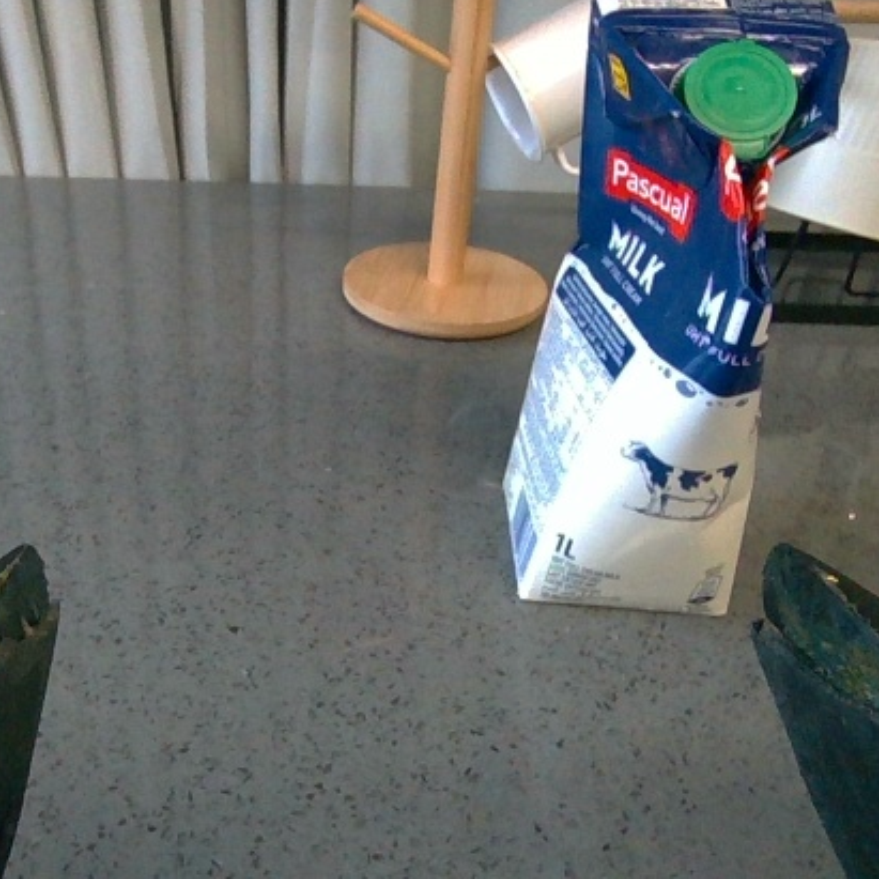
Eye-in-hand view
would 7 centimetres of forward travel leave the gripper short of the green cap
yes

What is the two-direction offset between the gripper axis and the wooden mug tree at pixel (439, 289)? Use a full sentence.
Aligning the claw with the wooden mug tree at pixel (439, 289) in the end effector's frame takes 6.8 centimetres right and 14.5 centimetres down.

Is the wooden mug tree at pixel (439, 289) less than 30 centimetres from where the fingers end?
no

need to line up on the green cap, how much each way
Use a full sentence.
Along its own axes, the gripper should go toward the green cap by 10.8 centimetres right and 2.2 centimetres up.

